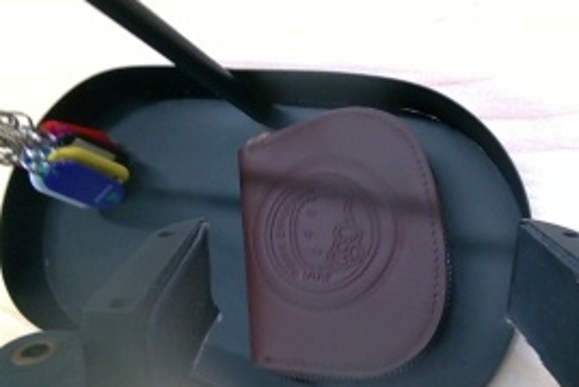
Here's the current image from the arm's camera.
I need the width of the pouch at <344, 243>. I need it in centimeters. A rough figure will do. Best guess: 8cm.
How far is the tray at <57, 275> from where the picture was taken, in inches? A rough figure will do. 11in.
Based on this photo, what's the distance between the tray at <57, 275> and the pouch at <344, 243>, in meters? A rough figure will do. Approximately 0.20m.
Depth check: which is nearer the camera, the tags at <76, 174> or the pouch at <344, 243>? The pouch is closest.
